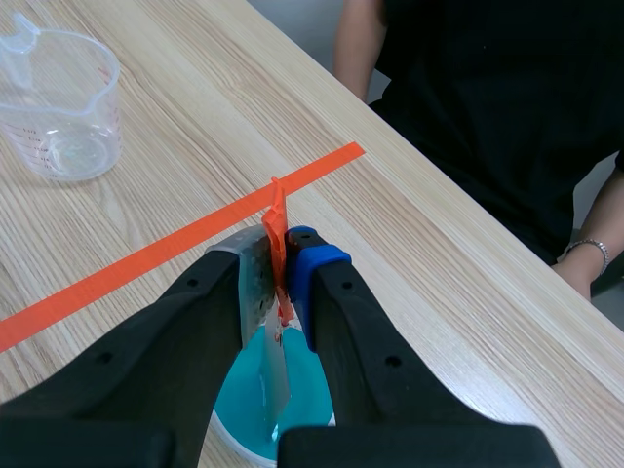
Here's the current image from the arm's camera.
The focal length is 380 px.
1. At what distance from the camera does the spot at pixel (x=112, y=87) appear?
266mm
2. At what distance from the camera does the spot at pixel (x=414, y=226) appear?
384mm
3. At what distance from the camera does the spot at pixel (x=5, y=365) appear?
236mm
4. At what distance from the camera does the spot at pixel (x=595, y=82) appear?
489mm
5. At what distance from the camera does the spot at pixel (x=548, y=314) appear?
366mm
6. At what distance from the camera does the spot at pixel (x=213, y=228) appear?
325mm
